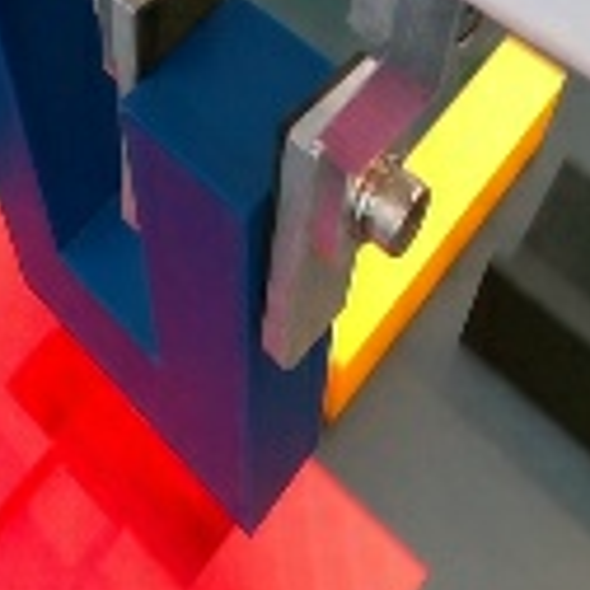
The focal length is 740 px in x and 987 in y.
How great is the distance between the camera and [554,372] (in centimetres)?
36.1

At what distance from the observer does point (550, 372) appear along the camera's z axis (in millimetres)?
363

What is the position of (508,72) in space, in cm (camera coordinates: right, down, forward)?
(11.4, -9.0, 43.5)

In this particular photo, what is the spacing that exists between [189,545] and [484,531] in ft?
0.450

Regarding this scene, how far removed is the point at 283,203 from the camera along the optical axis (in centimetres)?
12.4

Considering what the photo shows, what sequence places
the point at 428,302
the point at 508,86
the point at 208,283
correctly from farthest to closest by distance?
the point at 508,86
the point at 428,302
the point at 208,283

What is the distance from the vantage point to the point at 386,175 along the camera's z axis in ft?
0.390

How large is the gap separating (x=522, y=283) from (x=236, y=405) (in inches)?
8.74

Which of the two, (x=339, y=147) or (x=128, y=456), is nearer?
(x=339, y=147)

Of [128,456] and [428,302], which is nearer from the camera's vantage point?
[128,456]

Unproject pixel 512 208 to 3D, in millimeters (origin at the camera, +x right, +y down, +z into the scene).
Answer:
(120, -35, 441)

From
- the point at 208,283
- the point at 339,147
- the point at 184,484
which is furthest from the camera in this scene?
the point at 184,484

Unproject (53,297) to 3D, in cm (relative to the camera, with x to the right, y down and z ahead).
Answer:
(-7.5, 0.0, 22.3)

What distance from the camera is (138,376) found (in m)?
0.202

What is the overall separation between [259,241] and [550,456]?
10.95 inches

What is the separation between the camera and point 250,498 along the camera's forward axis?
188 millimetres

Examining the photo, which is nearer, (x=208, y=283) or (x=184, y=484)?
(x=208, y=283)

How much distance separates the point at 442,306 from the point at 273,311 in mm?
278

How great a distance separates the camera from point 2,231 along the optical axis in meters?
0.329

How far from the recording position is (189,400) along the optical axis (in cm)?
18.0

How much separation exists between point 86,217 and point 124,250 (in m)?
0.013

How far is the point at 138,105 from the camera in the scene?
0.131 m

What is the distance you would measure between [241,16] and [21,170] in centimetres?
7.7
